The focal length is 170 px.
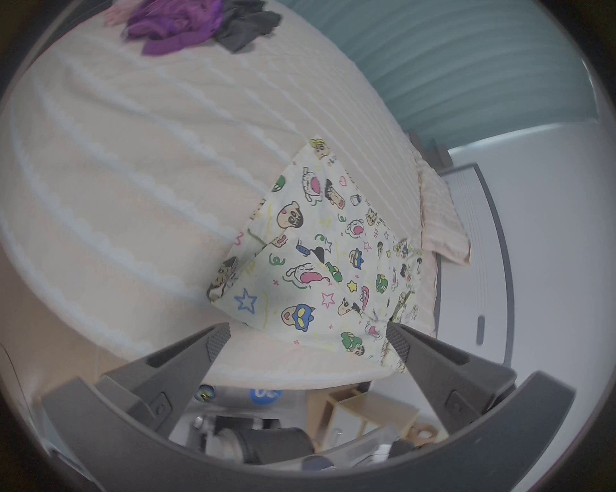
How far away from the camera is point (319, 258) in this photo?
0.813 feet

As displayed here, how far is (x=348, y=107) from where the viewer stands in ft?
1.46

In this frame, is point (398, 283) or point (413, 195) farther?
point (413, 195)

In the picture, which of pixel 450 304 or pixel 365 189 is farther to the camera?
pixel 450 304

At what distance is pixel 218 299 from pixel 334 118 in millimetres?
473

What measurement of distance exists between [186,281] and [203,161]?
0.467 feet

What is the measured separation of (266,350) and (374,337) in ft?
0.74

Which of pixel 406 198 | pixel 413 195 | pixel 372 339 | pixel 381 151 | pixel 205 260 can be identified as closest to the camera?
pixel 205 260

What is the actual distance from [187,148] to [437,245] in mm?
1000

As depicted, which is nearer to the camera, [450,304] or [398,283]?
[398,283]

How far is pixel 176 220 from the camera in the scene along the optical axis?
0.486 ft

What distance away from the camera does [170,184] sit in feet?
0.47

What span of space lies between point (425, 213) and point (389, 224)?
0.47 metres

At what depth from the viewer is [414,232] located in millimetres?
633

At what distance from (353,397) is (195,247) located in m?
1.15

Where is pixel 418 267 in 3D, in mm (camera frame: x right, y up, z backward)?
(350, -69, -464)

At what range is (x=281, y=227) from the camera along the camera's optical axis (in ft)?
0.74

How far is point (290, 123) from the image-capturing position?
267 millimetres

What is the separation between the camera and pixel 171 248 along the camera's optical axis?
142mm

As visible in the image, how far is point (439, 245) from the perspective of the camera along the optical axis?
72.4 centimetres

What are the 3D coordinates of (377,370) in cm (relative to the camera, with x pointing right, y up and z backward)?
(18.0, -32.1, -35.0)

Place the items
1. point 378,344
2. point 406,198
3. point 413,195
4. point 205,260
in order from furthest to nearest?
1. point 413,195
2. point 406,198
3. point 378,344
4. point 205,260

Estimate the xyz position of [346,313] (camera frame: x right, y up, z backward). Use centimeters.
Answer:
(6.6, -11.7, -27.4)
